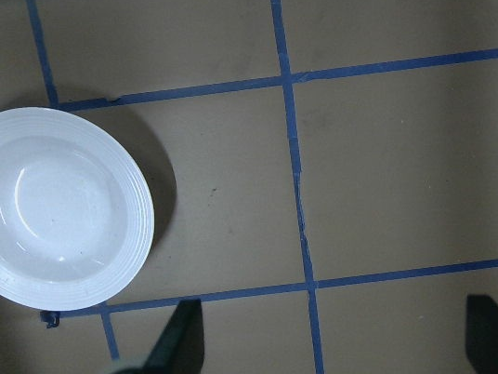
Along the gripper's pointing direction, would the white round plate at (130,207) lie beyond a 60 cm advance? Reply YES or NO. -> NO
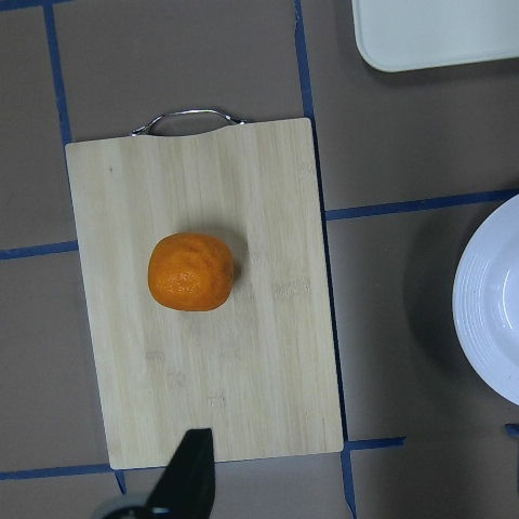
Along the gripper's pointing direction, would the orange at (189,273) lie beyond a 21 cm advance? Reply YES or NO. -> YES
